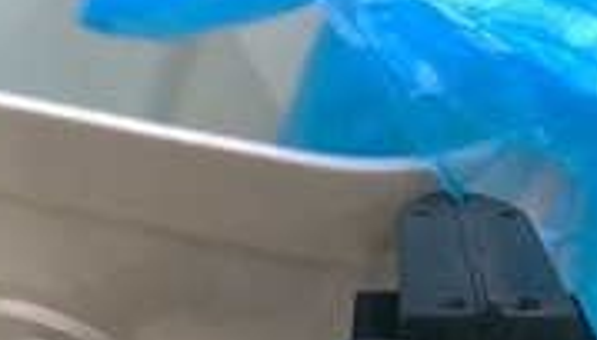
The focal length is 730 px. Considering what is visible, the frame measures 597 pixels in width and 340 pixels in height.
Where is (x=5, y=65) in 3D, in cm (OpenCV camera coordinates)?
(-8.7, -3.1, 23.4)

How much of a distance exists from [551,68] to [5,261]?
4.54 inches

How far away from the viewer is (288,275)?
0.403 ft

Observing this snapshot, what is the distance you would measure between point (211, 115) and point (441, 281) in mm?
238

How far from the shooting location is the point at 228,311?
0.14 metres

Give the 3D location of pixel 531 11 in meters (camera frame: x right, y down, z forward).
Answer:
(0.044, -0.030, 0.134)

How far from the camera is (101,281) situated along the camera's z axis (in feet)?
0.50

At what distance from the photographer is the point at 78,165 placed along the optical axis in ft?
0.35

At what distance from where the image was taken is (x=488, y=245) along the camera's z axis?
0.09 m

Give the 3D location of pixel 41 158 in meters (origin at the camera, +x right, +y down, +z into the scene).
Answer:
(-0.035, -0.001, 0.106)

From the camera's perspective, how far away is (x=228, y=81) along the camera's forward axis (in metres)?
0.31

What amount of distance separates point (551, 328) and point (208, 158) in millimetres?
49

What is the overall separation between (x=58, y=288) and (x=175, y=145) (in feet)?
0.24

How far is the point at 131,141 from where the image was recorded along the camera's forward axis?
9.9 cm

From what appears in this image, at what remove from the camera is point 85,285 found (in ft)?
0.51

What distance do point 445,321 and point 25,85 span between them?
0.647ft

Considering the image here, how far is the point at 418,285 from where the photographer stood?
8.3 centimetres
